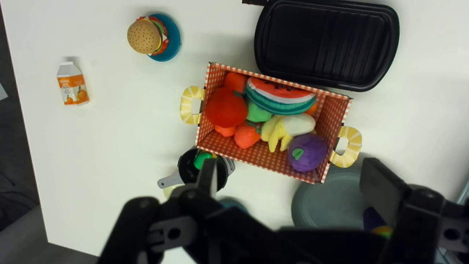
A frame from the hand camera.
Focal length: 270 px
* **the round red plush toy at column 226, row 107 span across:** 0.08 metres
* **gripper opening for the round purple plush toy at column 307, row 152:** 0.08 metres
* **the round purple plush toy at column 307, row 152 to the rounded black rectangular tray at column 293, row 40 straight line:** 0.23 metres
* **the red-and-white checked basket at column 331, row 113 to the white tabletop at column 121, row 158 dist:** 0.56 metres
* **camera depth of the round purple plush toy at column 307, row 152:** 0.50 metres
